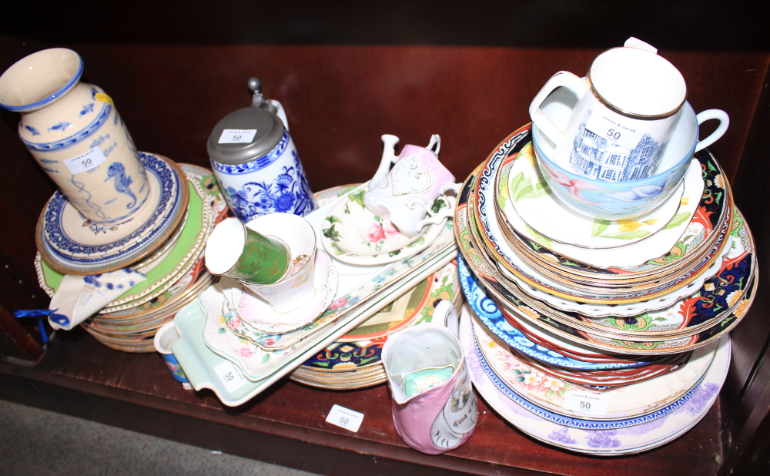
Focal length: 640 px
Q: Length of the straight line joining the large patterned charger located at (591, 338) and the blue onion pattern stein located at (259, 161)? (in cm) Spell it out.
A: thirty-seven centimetres
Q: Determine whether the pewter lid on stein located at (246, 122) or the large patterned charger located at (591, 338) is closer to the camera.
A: the large patterned charger
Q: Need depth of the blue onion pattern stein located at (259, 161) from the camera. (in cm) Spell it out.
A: sixty-six centimetres
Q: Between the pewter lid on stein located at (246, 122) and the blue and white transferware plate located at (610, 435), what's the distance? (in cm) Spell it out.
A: forty-eight centimetres
